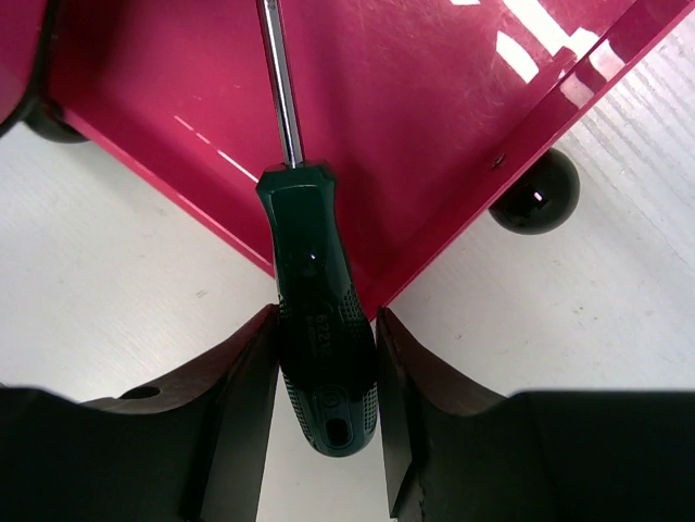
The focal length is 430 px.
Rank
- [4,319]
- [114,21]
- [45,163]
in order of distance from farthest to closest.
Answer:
[4,319] → [45,163] → [114,21]

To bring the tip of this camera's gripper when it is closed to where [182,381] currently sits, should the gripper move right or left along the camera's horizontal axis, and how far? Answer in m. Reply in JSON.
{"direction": "left", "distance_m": 0.025}

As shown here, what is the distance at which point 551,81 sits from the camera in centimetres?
14.6

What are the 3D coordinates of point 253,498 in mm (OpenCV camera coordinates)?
(-22, 54, 99)

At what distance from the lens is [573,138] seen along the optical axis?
15.7 centimetres

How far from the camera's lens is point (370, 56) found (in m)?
0.155

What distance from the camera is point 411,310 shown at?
20.5cm

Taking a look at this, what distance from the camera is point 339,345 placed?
0.129 meters

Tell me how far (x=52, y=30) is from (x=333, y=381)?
0.441 ft

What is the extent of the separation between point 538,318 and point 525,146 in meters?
0.083

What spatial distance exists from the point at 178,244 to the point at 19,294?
0.460 ft

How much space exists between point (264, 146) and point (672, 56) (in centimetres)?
14.9

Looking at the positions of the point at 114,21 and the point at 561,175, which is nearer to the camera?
the point at 561,175

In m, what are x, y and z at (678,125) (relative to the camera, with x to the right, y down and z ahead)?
(0.115, -0.049, 0.146)

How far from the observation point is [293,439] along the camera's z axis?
0.265 metres

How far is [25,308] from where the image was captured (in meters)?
0.280

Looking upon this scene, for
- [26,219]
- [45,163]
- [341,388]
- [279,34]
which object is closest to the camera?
[279,34]

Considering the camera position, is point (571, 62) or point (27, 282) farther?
point (27, 282)

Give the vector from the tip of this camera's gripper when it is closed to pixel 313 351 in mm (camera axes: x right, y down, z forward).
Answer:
(-4, 9, -21)

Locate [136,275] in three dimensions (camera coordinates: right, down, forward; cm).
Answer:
(-12.1, 0.5, 24.2)

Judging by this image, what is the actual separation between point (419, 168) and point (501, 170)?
3.5 centimetres

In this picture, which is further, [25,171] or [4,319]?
[4,319]

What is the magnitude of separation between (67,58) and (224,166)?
71 millimetres

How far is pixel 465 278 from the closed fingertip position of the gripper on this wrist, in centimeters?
7.3

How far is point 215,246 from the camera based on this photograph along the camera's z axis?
21.9cm

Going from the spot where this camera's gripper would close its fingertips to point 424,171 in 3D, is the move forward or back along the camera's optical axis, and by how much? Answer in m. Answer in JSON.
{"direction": "forward", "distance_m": 0.023}

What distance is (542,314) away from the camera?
188 millimetres
